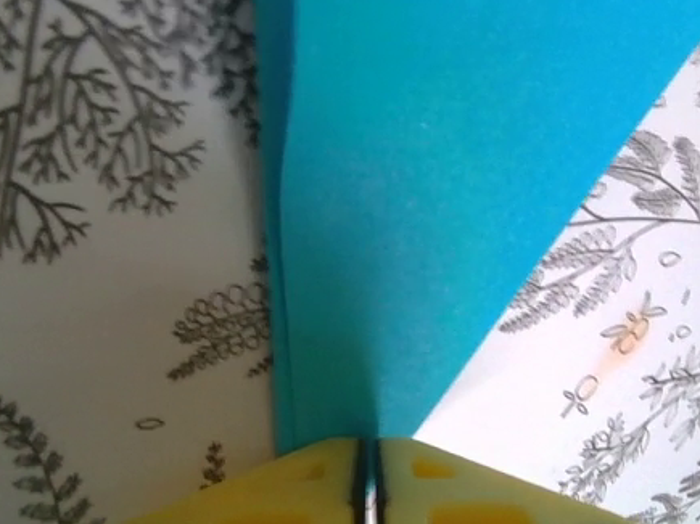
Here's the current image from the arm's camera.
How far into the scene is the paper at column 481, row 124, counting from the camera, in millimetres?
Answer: roughly 85 millimetres
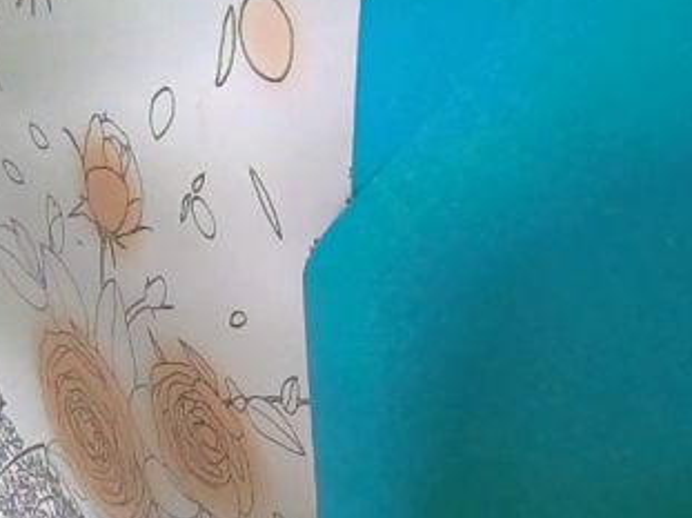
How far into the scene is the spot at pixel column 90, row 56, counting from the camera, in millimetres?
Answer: roughly 125 millimetres
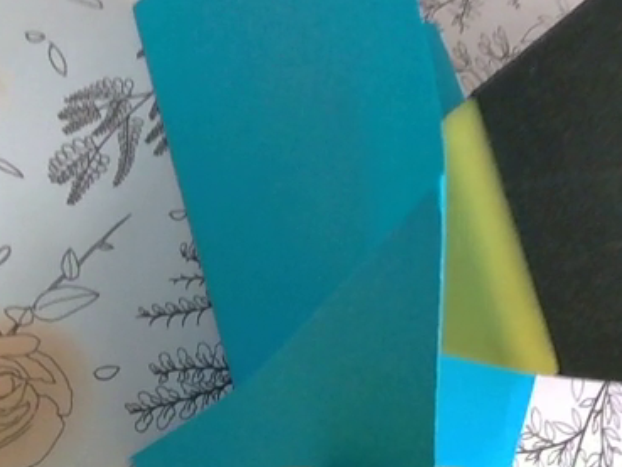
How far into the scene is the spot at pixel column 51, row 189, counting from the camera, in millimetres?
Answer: roughly 139 millimetres
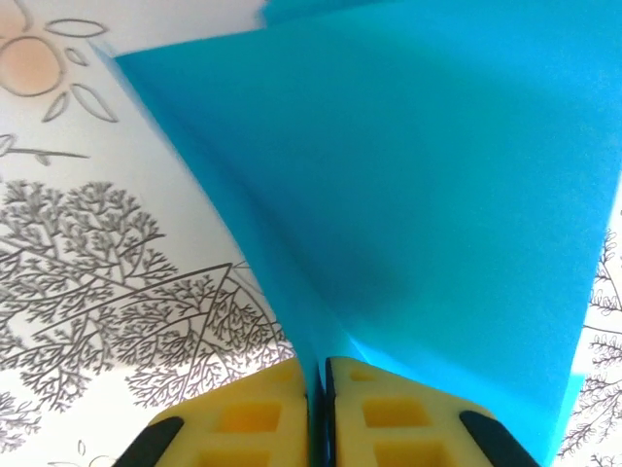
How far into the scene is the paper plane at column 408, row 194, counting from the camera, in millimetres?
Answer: roughly 102 millimetres
